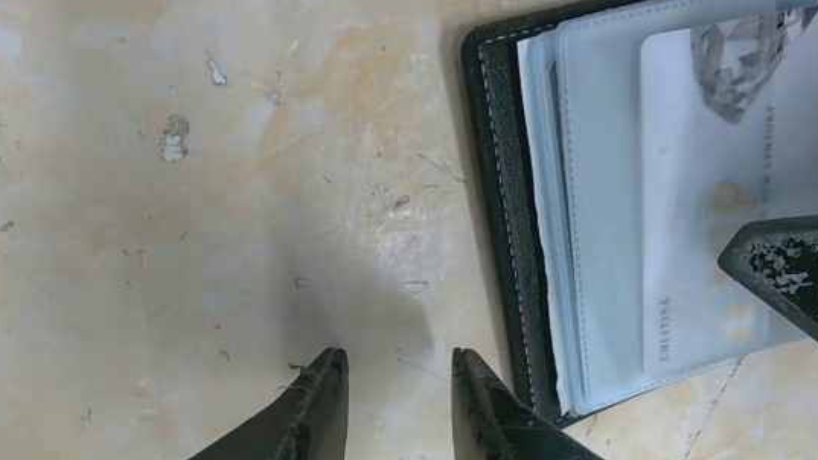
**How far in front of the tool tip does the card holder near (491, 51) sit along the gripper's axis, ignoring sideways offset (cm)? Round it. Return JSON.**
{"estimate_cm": 4}

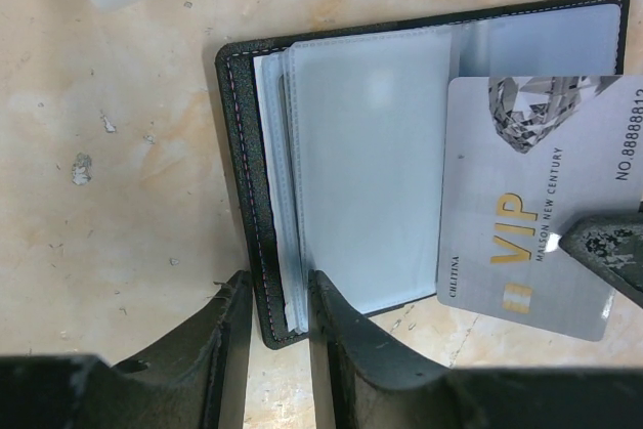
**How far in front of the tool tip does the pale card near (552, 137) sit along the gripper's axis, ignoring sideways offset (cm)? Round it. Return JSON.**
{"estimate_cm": 2}

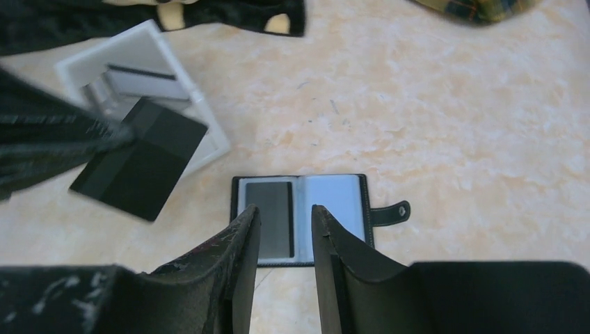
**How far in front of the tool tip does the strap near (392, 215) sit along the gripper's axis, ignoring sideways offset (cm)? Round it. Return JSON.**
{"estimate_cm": 9}

